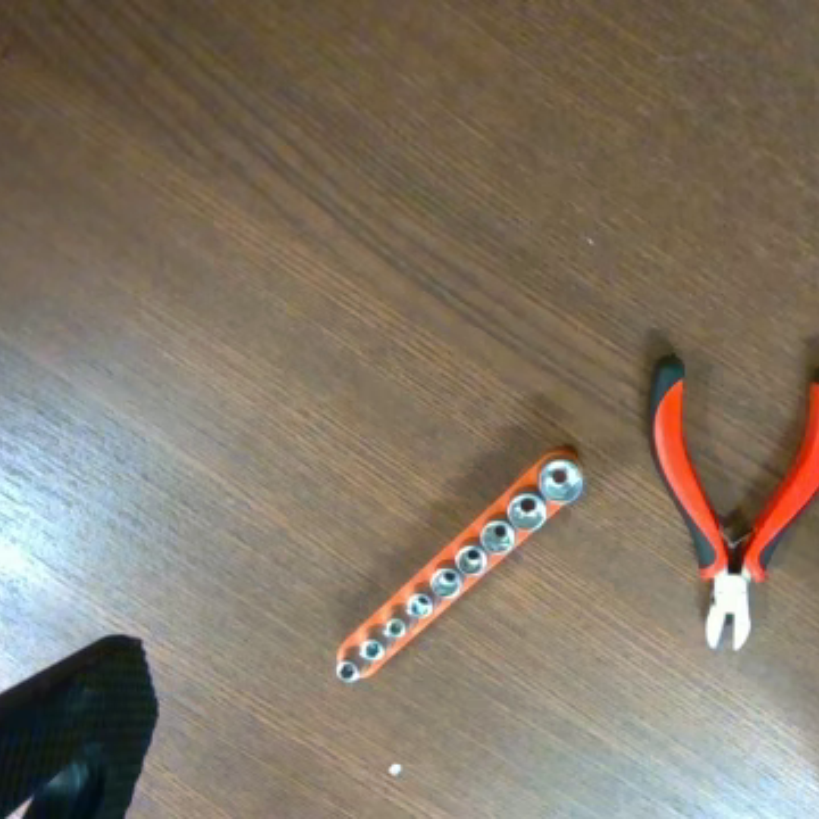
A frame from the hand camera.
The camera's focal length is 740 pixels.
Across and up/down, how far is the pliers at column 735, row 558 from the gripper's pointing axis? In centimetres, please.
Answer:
right 8.6 cm; down 9.7 cm
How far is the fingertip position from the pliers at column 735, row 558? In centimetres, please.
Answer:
19.9 cm
